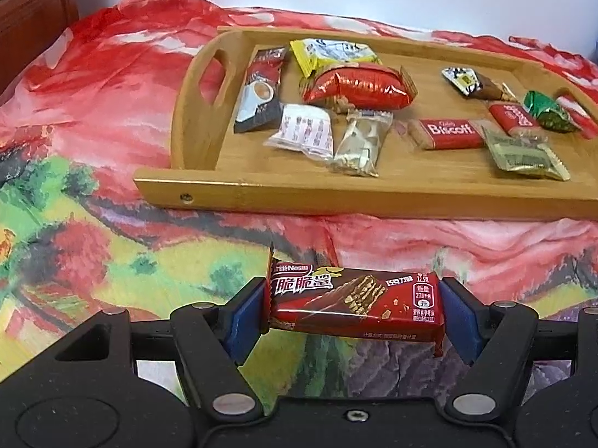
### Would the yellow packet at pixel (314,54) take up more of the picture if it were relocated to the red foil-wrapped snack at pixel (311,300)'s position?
Yes.

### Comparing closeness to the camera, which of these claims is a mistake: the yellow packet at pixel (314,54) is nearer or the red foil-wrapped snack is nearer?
The yellow packet is nearer.

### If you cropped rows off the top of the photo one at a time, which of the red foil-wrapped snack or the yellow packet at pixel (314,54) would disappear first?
The yellow packet.

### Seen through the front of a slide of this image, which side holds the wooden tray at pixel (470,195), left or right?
Right.

